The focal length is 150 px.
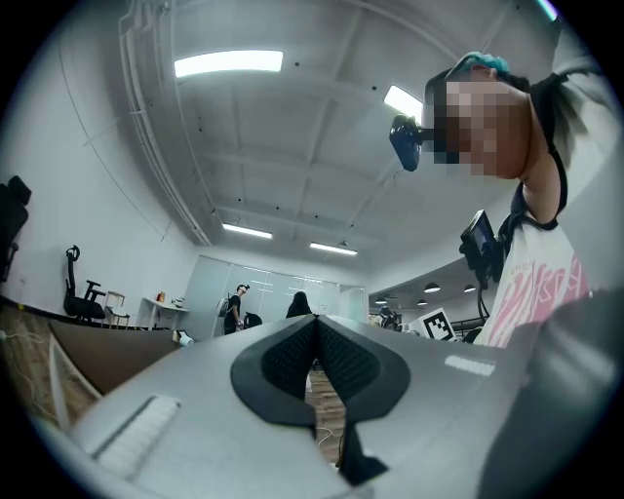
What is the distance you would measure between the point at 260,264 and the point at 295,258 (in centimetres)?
109.0

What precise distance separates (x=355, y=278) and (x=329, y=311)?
1436 millimetres

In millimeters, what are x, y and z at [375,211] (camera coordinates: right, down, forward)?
(1583, -797, 3580)

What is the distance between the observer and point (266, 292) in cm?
383.9

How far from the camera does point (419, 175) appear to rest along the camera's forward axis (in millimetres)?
2497

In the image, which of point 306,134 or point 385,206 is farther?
point 385,206

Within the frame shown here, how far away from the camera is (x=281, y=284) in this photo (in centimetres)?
406.8

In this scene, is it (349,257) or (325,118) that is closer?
(325,118)

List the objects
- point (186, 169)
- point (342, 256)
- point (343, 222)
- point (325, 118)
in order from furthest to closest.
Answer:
point (342, 256)
point (343, 222)
point (186, 169)
point (325, 118)

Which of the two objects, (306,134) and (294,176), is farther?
(294,176)

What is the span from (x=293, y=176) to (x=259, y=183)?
0.86m

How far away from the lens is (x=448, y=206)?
7.830ft

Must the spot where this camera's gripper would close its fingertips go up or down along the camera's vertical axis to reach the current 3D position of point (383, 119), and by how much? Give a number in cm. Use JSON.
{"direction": "up", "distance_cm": 199.1}

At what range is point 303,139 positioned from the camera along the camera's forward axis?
2286 mm

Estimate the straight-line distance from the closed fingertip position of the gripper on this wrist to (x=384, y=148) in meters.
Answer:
2.98

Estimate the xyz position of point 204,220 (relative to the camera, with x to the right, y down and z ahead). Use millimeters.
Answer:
(-3359, -671, 3824)

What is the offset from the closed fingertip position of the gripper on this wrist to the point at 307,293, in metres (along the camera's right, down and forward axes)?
(-0.210, 1.439, 4.014)

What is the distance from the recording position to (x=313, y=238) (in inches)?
183.95

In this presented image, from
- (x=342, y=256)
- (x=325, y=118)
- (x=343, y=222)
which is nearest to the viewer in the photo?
(x=325, y=118)

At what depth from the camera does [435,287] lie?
3.76 metres

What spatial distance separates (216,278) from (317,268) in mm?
3006

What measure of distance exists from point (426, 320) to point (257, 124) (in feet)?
10.17

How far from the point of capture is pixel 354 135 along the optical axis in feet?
6.91

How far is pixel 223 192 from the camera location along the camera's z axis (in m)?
3.43

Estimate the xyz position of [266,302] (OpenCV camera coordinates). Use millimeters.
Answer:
(-1304, 1635, 3716)

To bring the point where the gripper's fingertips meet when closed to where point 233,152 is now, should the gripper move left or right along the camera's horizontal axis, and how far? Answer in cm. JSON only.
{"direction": "left", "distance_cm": 163.0}

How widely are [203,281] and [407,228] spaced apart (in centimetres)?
583.5
